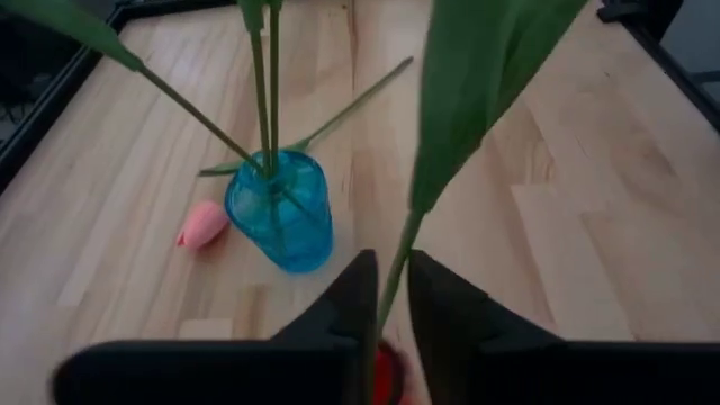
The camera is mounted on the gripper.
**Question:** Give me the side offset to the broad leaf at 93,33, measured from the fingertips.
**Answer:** Left by 0.138 metres

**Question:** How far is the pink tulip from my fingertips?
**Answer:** 0.256 metres

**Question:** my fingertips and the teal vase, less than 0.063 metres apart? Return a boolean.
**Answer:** False

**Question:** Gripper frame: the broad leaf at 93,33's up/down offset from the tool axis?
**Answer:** Up by 0.074 metres

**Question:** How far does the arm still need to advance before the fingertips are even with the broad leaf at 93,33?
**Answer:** 0.091 metres

